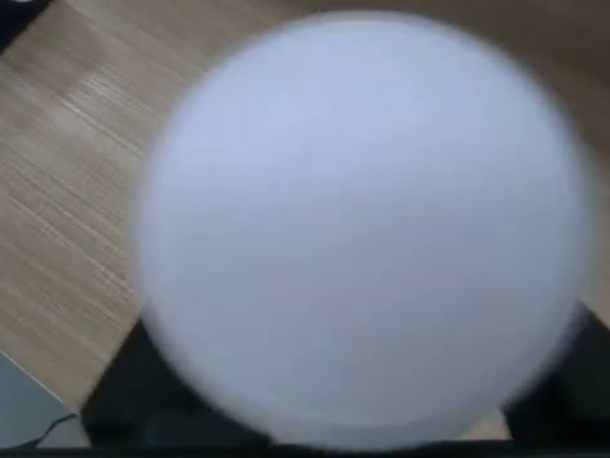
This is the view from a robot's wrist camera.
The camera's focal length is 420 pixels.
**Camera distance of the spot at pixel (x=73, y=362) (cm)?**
22 cm

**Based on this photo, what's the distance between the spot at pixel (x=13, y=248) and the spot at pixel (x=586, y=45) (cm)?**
39 cm

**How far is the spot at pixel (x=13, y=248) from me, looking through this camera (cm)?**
25 cm

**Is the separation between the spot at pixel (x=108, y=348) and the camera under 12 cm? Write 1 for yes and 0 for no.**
0

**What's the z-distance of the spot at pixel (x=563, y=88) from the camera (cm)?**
27 cm

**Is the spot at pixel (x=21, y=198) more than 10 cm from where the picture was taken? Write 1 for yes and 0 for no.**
1

